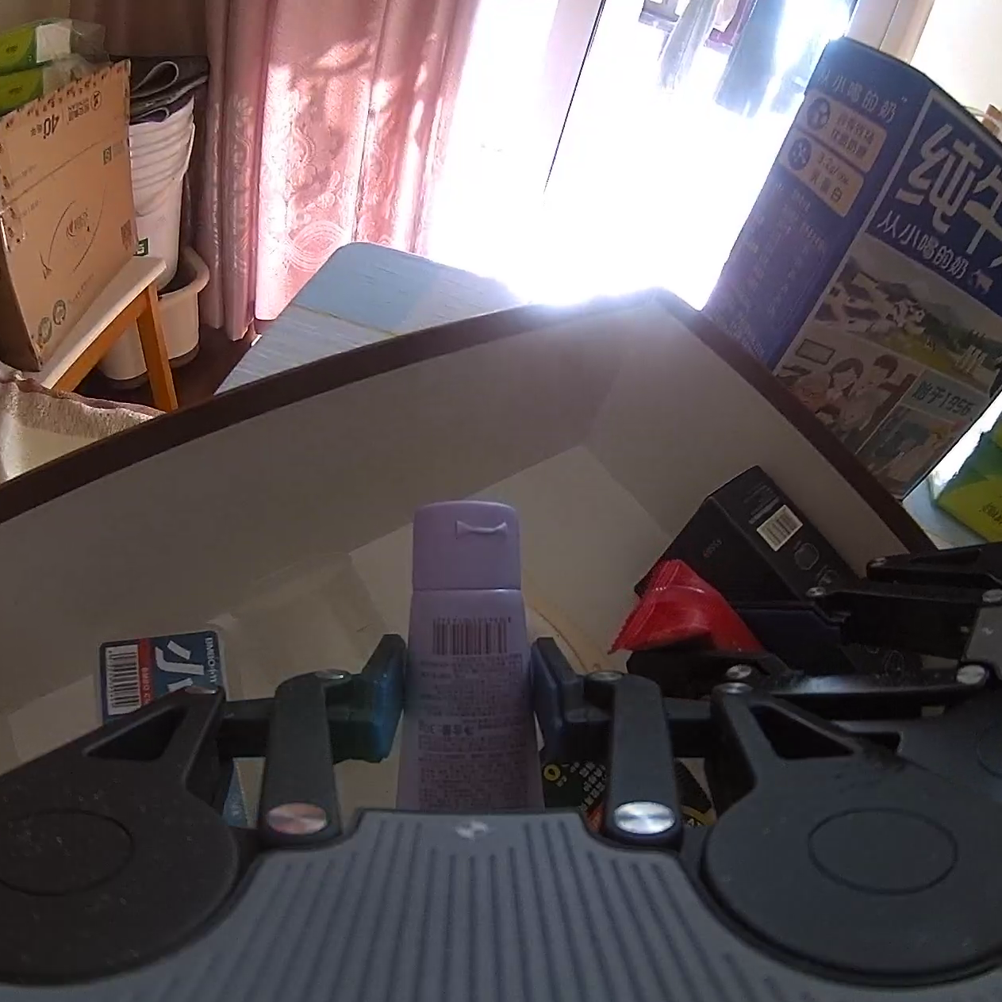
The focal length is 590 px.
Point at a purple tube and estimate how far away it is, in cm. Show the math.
Location: (466, 659)
Edges: (408, 656), (528, 656)
Size in pixels = 528 − 408 = 120 px
Real size ≈ 2.8 cm
Distance = focal length × real size ÷ size in pixels = 590 × 2.8 ÷ 120 = 13.8 cm
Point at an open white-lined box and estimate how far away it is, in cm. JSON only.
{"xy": [246, 493], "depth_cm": 19.1}
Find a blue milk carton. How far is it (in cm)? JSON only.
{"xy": [920, 262], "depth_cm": 23.0}
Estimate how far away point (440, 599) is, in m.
0.138
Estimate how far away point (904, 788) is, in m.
0.054
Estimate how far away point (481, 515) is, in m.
0.145
